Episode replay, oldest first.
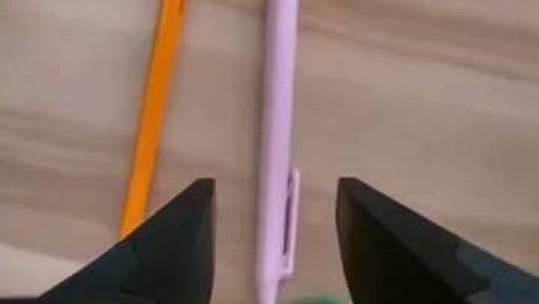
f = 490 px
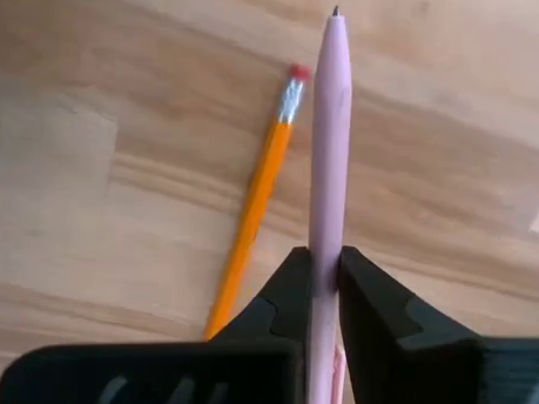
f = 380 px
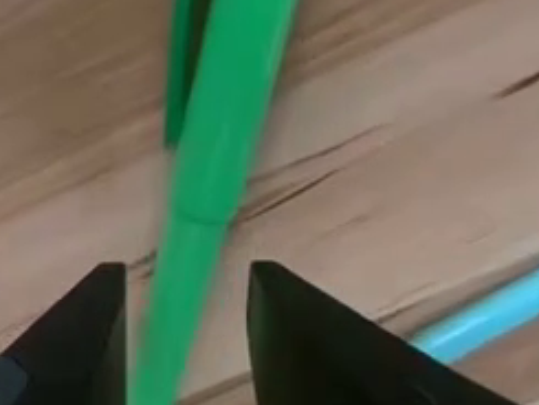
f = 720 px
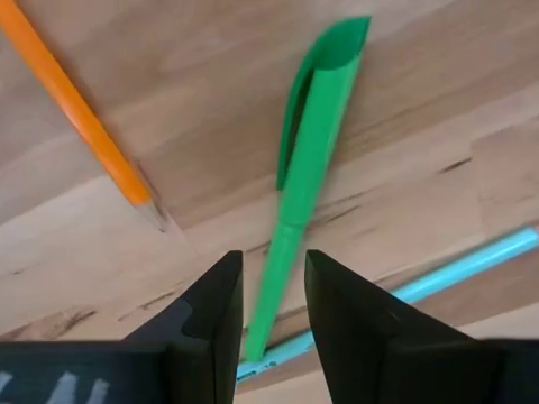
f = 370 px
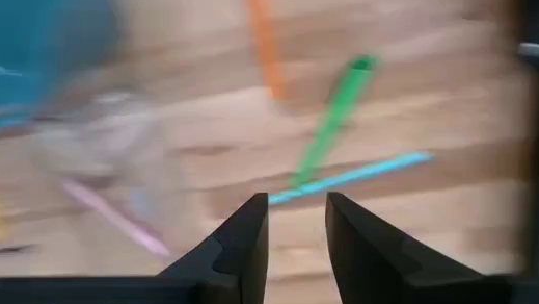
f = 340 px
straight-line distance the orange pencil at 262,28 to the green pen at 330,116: 9.7cm
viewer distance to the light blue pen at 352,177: 33.1cm
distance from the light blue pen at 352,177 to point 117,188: 24.5cm
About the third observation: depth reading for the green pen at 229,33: 10.1cm
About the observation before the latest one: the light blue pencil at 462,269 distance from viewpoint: 14.8cm
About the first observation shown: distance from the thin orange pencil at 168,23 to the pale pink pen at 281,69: 3.9cm
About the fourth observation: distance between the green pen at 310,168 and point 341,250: 4.5cm
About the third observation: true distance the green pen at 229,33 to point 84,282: 4.0cm
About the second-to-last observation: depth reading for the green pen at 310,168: 11.6cm
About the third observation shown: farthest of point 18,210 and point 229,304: point 229,304
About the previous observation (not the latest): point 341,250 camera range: 14.5cm
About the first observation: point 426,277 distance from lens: 7.0cm
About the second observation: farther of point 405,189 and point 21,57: point 405,189
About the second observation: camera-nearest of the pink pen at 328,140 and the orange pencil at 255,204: the pink pen
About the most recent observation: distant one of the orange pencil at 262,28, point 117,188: point 117,188
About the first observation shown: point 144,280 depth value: 6.2cm
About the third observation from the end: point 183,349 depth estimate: 14.0cm
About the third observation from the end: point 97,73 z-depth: 10.8cm
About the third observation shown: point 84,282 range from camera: 9.3cm
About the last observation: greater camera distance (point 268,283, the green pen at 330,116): point 268,283
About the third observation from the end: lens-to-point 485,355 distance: 16.7cm
